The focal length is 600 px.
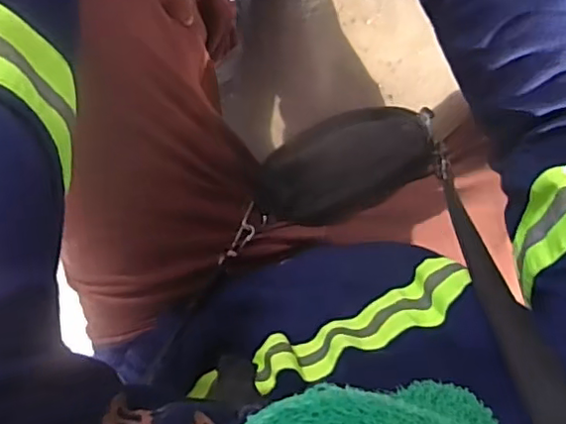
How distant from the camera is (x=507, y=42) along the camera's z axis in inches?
13.18

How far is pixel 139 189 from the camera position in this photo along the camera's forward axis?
1.474ft

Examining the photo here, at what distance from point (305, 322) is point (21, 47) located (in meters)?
0.263

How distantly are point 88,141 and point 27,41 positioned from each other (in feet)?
0.446

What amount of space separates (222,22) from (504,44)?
423mm

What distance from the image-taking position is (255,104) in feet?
2.888

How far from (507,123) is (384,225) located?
14.6 cm

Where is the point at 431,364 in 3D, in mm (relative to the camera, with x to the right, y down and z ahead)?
(92, 92, 367)

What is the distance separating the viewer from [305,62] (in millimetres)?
866

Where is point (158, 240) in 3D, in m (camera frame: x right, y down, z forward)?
(-0.094, 0.021, 0.482)

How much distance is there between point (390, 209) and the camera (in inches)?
19.12

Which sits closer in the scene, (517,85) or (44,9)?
(44,9)

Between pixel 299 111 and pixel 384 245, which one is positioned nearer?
pixel 384 245

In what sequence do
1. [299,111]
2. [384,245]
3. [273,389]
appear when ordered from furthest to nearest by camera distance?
1. [299,111]
2. [384,245]
3. [273,389]

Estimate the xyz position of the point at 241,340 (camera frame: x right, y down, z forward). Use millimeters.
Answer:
(-27, 89, 435)

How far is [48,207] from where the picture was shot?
0.259 meters

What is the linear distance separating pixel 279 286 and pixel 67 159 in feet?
0.736

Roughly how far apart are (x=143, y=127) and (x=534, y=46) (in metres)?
0.260

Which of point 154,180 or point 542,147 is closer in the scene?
point 542,147

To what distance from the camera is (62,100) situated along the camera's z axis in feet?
0.937

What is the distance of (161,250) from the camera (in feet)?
1.594

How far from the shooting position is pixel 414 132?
49.8cm

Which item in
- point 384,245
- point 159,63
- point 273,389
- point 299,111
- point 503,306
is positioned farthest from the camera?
point 299,111
